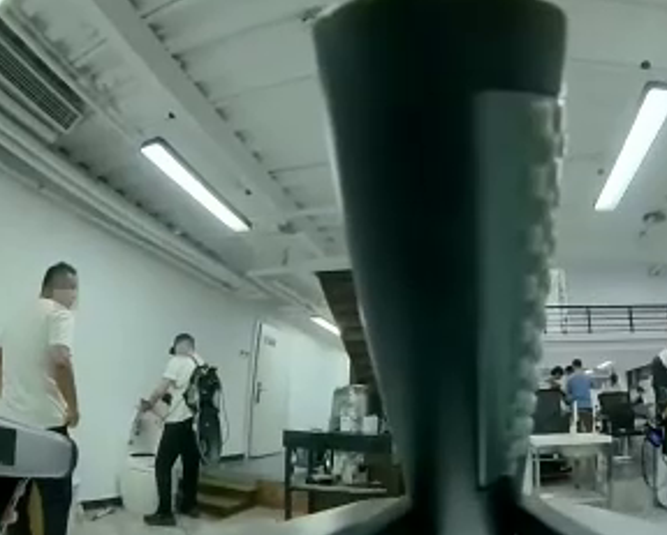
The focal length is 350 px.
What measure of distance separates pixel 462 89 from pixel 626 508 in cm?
402.7

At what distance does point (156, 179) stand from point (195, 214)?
0.64 meters

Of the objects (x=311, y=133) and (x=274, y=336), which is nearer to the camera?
(x=311, y=133)

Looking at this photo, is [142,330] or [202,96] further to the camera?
[142,330]

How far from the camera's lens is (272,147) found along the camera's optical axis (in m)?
2.90

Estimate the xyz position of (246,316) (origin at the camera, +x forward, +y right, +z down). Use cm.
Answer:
(558.1, -133.7, 71.4)

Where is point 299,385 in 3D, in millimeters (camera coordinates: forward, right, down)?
(6411, -684, 2120)

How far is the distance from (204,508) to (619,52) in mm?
4938

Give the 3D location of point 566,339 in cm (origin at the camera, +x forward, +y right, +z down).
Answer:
(462.5, 364.1, 109.1)

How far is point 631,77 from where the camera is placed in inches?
58.94

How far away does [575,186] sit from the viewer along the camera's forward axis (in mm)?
2525

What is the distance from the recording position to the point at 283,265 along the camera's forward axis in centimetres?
447.1

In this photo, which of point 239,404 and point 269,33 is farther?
point 239,404

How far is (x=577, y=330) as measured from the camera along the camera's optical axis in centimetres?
457.1

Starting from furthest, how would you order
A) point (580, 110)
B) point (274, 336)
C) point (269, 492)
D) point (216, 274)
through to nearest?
point (274, 336) > point (216, 274) > point (269, 492) > point (580, 110)

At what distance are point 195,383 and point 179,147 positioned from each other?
1.99 m

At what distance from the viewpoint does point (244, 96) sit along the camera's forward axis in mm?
2430

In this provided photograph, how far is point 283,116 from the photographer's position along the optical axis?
8.424 feet

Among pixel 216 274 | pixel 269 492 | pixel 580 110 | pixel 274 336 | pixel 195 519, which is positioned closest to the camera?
pixel 580 110

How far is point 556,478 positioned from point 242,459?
14.406ft

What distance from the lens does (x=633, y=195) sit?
7.778 feet

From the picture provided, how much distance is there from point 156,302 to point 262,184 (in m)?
2.04

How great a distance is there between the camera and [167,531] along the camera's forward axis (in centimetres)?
254.4
